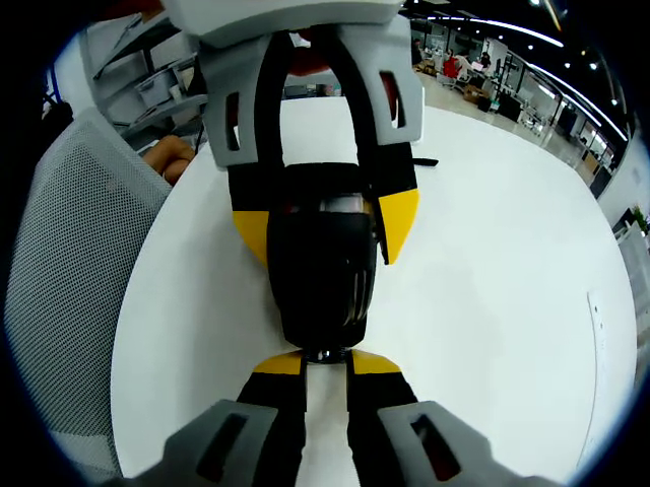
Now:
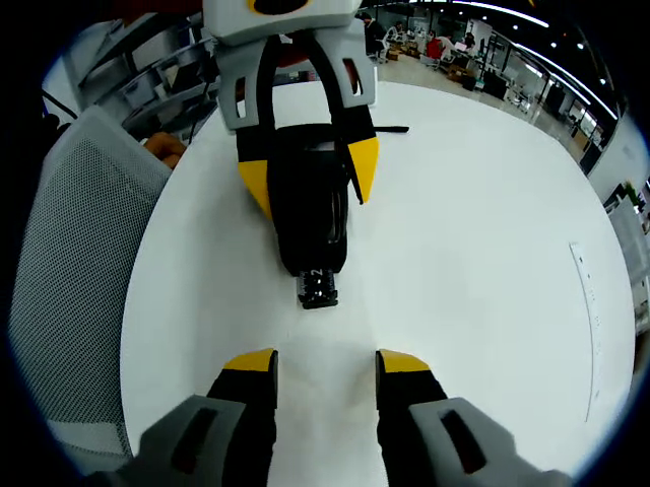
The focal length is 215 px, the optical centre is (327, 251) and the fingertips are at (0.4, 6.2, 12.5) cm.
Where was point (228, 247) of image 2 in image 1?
[227, 286]
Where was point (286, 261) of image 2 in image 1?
[289, 337]
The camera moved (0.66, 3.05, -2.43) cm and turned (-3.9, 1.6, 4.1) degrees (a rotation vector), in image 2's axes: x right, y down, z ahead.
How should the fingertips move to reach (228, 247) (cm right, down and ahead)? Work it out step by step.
In image 1: (227, 286)
Lens distortion: too large to triangulate
Depth ≈ 17.0 cm
Right of the camera ≈ -8.6 cm
Down from the camera ≈ -0.4 cm
Offset = (right, down, depth) - fingertips = (-8.6, -0.4, 17.0) - (0.4, 6.2, 12.5) = (-9.0, -6.6, 4.5) cm
Between the fingers? no
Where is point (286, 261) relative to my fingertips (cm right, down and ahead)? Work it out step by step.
In image 1: (289, 337)
Lens distortion: small
Without the rotation = (289, 337) rotated by (3.9, -1.6, -4.1) degrees = (289, 323)
Shift in y = 323 - 261 = 62 px
Pixels from centre = 323 - 251 = 72 px
Depth = (focal length × move down - pixels from centre × move ahead) / shift = (215 × 3.05 - 72 × (-2.43)) / 62 = (655.75 - (-174.96)) / 62 = 830.71 / 62 = 13.4 cm
Right of the camera = (x - centre x) × depth / focal length = (286 - 327) × 13.4 / 215 = -2.6 cm
Down from the camera = (y - centre y) × depth / focal length = (261 - 251) × 13.4 / 215 = 0.6 cm
Offset = (right, down, depth) - fingertips = (-2.6, 0.6, 13.4) - (0.4, 6.2, 12.5) = (-3.0, -5.6, 0.9) cm
Between the fingers? no
